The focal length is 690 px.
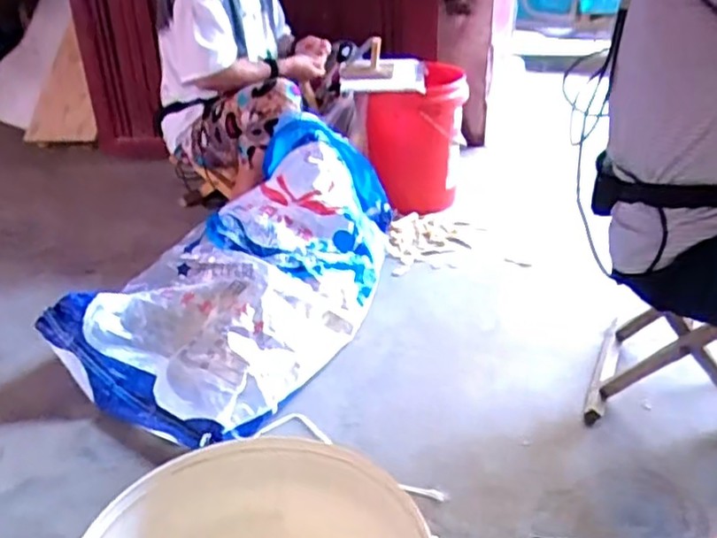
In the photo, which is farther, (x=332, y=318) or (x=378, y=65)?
(x=378, y=65)

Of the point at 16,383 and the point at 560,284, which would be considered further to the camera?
the point at 560,284

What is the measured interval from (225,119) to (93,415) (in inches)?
31.02

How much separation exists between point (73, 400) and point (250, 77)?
2.745ft

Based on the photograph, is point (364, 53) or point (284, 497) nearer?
point (284, 497)

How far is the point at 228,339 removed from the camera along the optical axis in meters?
1.20

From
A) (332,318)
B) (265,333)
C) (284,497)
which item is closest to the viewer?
(284,497)

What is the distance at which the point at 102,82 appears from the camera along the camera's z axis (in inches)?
91.54

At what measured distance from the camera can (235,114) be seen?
65.63 inches

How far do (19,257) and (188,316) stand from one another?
2.185 feet

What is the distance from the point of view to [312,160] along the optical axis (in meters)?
1.49

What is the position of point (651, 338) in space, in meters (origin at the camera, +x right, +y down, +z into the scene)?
(0.558, 0.132, 1.315)

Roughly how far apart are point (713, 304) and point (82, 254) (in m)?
1.41

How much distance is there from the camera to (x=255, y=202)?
1.47 metres

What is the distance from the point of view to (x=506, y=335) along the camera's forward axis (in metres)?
1.42

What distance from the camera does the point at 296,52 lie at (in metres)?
1.84

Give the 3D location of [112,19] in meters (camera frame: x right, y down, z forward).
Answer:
(-0.766, -0.779, 2.153)

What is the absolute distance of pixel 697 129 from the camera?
2.877 ft

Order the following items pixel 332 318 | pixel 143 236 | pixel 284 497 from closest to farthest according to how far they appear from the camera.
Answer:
1. pixel 284 497
2. pixel 332 318
3. pixel 143 236

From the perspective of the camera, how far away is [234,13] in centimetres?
169.6

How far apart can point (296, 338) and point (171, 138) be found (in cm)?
91.1

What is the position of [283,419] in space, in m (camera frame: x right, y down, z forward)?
(-0.128, 0.258, 1.182)

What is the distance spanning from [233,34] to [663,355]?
1.21 metres
